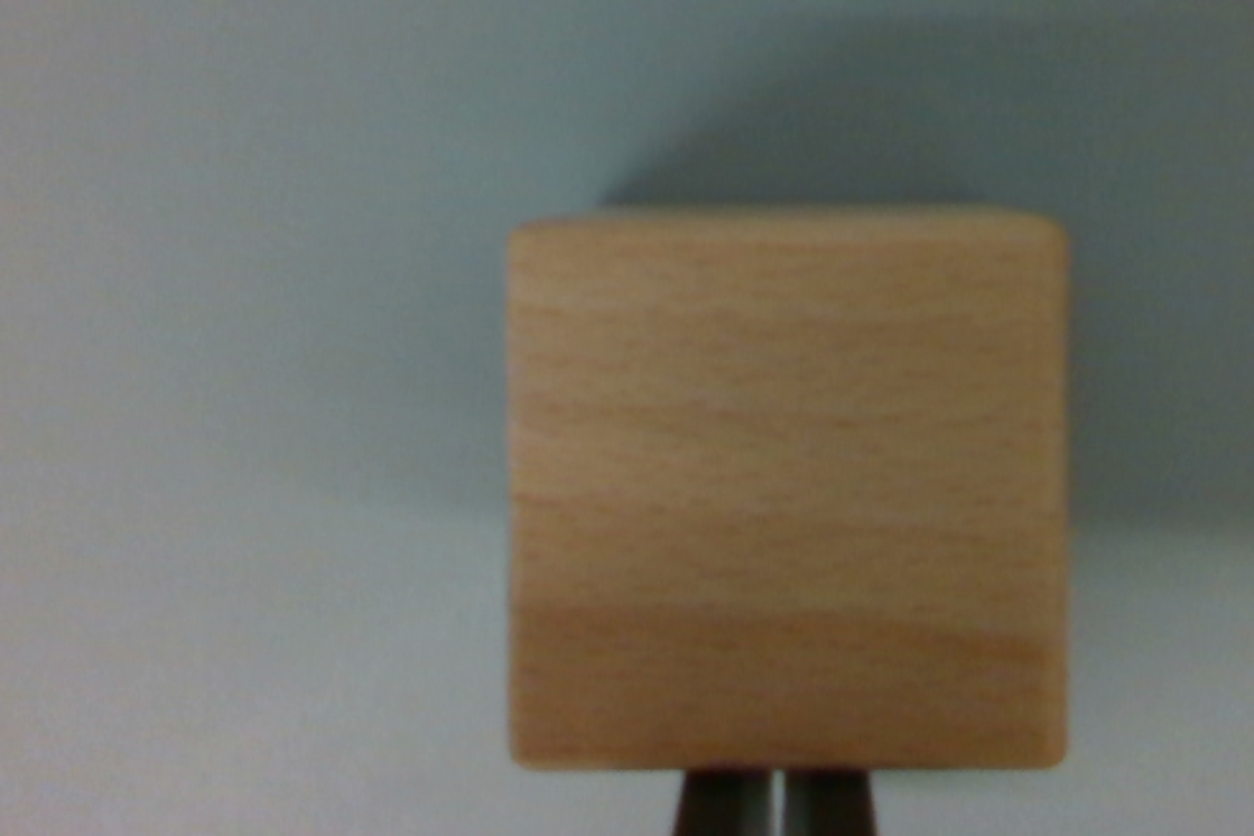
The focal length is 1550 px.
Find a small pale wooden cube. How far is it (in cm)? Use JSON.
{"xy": [791, 416], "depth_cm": 11.6}
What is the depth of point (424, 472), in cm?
16.5
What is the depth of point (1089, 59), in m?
0.160
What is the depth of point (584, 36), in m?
0.161
